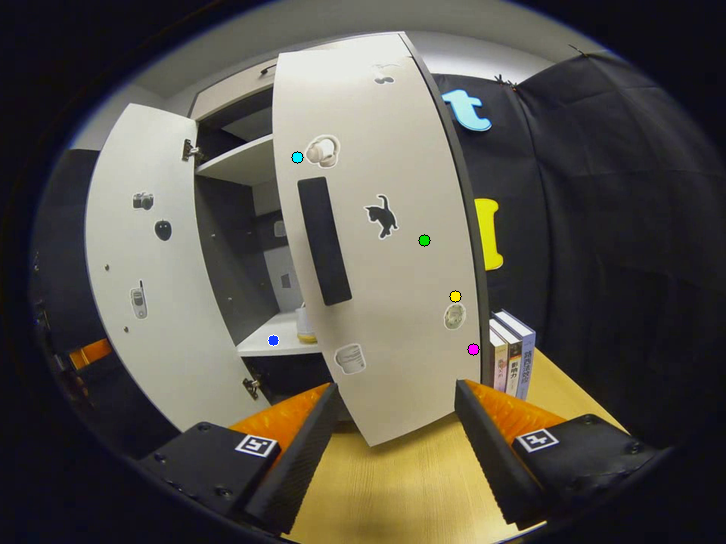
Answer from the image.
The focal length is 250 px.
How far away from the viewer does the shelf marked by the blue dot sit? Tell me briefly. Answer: 0.492 metres.
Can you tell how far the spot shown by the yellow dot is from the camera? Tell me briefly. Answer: The depth is 0.367 metres.
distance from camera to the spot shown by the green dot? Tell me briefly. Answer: Its depth is about 0.340 metres.
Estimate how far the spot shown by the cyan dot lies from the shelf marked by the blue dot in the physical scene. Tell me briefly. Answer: That's roughly 0.418 metres.
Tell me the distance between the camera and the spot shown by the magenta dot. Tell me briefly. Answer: Close to 0.394 metres.
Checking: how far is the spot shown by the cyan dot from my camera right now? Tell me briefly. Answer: It's roughly 0.267 metres from the lens.
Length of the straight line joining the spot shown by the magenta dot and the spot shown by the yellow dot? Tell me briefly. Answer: 0.135 metres
